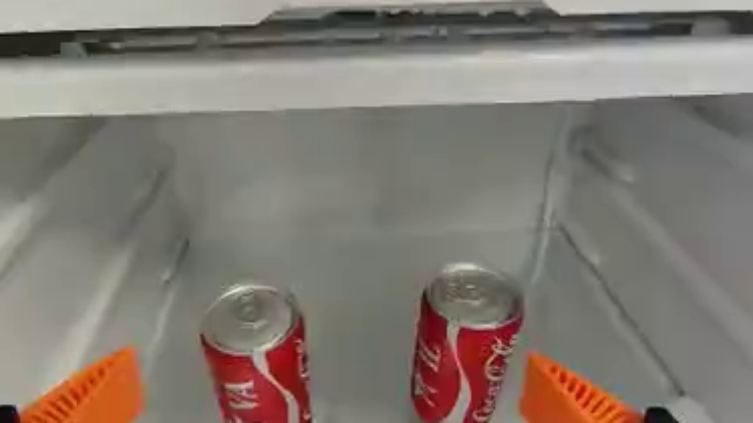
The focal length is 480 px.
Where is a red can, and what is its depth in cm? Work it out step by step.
Position in the image: (472, 307)
Edge pixels: (417, 338), (507, 361)
Size in pixels = sqrt((507 - 417)**2 + (361 - 338)**2) = 93 px
Physical size ~ 5.1 cm
Depth = focal length * physical size / size in pixels = 480 * 5.1 / 93 = 26.3 cm
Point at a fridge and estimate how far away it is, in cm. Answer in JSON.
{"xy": [69, 45], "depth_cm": 14.6}
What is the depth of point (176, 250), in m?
0.446
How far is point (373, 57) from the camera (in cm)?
14.8
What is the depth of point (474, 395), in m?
0.285
